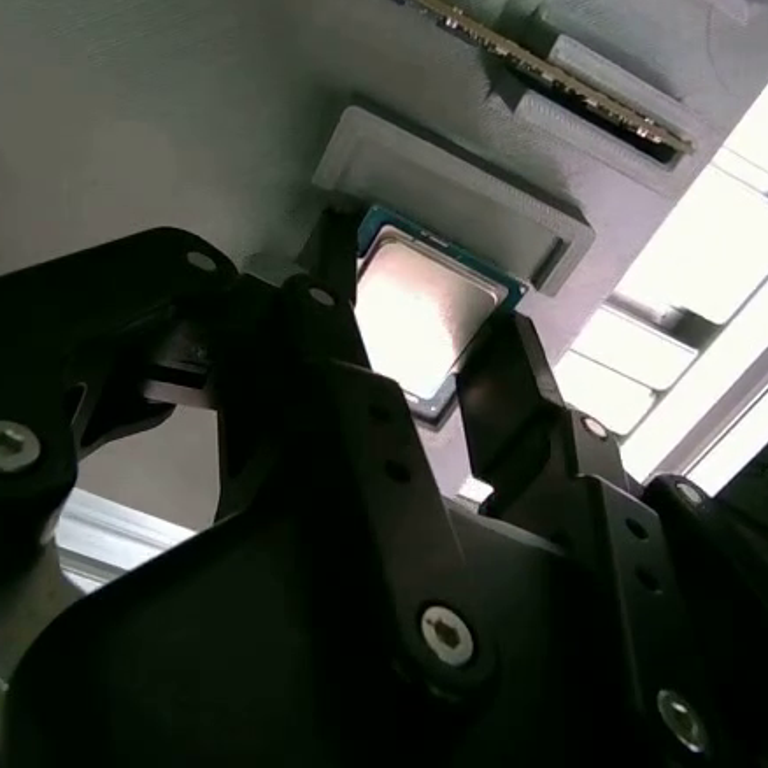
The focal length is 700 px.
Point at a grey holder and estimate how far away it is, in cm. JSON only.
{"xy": [521, 232], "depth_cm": 14.8}
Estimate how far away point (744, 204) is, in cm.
16.0
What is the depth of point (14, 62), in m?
0.141
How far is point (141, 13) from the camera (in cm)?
13.6
